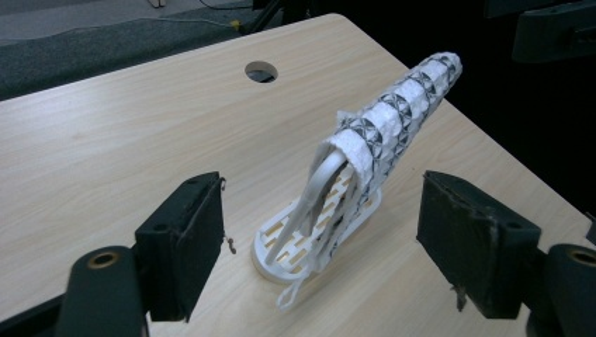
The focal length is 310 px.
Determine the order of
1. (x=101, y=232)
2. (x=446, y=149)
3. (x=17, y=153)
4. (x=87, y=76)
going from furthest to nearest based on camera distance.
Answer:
(x=87, y=76), (x=446, y=149), (x=17, y=153), (x=101, y=232)

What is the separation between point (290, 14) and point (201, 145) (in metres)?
1.260

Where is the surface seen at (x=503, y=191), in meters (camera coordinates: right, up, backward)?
(0.291, -0.032, -0.428)

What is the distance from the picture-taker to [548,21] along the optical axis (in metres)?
0.132

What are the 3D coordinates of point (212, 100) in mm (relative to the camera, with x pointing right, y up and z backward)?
(-113, 91, -403)

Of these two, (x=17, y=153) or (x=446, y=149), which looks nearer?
(x=17, y=153)

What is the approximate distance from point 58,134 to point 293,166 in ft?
0.851

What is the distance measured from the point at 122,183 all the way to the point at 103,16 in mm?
1407

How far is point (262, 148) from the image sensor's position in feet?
1.239

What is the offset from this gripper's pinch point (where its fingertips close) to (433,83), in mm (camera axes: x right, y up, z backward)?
(76, 62, -79)

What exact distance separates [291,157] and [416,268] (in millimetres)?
191

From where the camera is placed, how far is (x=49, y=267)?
0.844ft

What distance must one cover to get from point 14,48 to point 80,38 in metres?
0.213

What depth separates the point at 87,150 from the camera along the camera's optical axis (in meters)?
0.324

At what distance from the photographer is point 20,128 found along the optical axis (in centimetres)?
32.2

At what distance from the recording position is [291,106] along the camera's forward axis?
1.407ft

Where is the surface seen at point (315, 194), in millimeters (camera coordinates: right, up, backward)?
(9, -13, -156)

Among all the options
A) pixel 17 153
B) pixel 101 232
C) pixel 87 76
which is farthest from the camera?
pixel 87 76

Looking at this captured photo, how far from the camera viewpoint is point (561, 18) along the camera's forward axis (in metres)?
0.131

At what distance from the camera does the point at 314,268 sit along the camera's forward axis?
0.773ft

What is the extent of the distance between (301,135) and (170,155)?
16.2 centimetres

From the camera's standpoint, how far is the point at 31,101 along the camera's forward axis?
1.124 ft

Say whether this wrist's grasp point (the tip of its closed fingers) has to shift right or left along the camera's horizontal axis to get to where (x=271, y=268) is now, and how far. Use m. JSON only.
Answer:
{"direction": "left", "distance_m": 0.033}

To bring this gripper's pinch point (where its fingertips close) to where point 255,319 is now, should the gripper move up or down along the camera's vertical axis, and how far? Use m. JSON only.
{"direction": "down", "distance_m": 0.127}

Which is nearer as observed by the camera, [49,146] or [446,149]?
[49,146]

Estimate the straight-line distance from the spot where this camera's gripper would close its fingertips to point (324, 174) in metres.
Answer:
0.035
